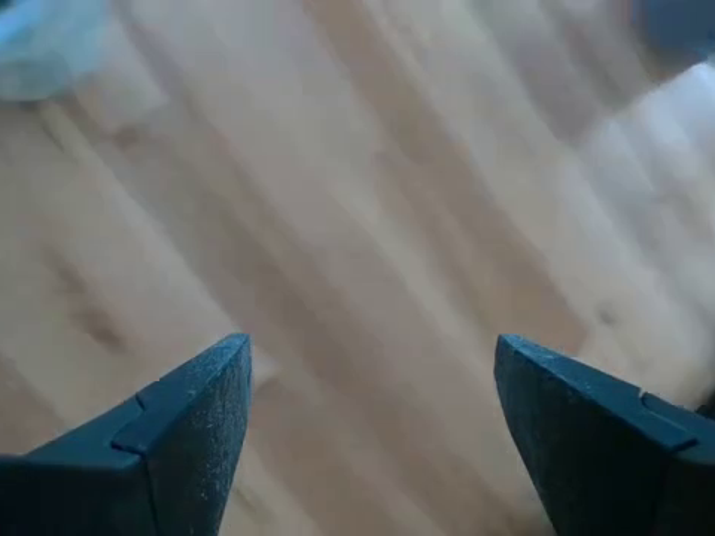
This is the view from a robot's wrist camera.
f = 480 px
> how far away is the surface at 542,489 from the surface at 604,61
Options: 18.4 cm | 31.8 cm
31.8 cm
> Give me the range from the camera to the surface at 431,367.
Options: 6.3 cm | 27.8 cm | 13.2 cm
27.8 cm
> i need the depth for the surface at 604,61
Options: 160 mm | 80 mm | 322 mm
322 mm
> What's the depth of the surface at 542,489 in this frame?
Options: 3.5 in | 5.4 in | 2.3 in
3.5 in
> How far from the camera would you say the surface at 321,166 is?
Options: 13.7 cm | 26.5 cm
26.5 cm
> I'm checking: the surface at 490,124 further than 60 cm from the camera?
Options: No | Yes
No
